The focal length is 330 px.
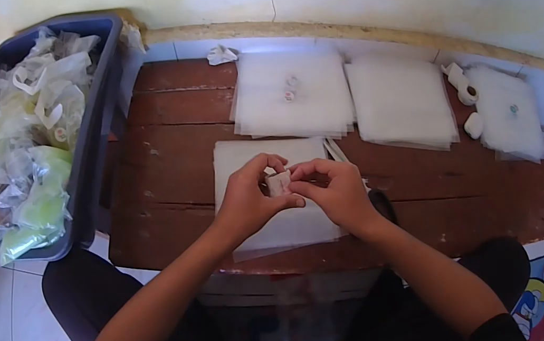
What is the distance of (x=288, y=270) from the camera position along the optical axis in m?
0.515

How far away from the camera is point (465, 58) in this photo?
0.659 meters

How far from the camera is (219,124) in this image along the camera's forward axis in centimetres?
60.3

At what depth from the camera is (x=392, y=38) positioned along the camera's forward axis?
2.130ft

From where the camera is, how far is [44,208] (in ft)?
1.230

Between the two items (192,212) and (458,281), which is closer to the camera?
(458,281)

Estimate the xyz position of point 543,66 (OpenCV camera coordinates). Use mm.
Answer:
(811, -304, 669)

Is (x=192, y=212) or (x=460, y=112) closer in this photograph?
(x=192, y=212)

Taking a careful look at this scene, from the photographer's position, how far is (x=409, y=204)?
564mm

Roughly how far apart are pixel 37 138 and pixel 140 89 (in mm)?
259

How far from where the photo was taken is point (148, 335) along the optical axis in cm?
34.2

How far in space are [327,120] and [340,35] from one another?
0.200m

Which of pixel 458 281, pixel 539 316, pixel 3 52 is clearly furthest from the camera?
pixel 539 316

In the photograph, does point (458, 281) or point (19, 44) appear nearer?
point (458, 281)

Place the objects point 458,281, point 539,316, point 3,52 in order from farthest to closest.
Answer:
point 539,316 > point 3,52 > point 458,281

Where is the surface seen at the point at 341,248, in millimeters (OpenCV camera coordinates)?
(119, 133, 535)

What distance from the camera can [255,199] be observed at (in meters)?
0.402

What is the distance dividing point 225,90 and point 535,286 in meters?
1.148

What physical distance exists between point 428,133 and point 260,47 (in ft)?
1.271

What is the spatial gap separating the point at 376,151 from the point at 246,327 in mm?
517

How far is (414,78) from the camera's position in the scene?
2.152 feet

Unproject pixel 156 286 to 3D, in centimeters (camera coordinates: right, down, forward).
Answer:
(-13.6, 13.7, 35.0)

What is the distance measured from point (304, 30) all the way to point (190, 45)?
0.243 metres
